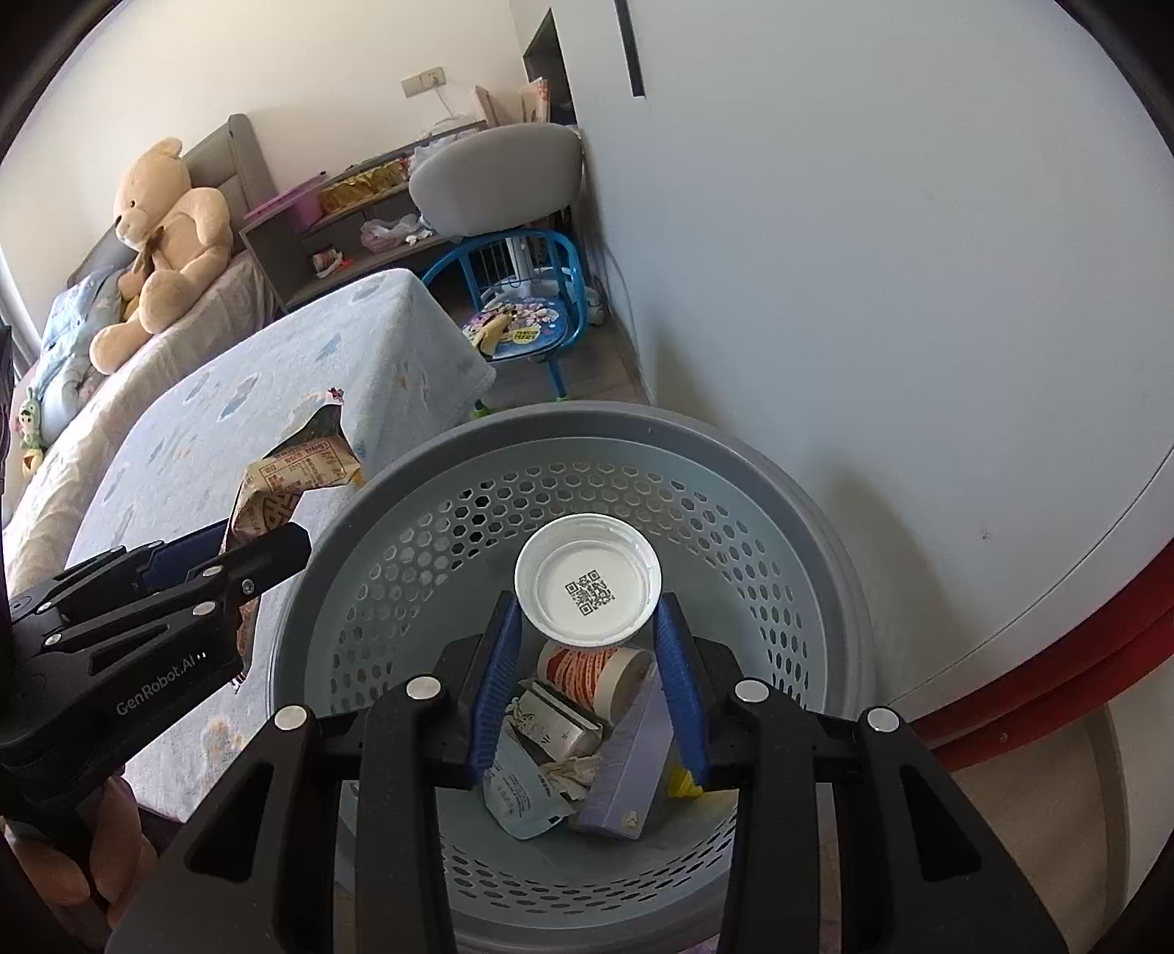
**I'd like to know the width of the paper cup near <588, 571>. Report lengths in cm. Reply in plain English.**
About 4.1 cm.

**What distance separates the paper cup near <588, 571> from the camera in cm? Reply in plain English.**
Approximately 13.2 cm.

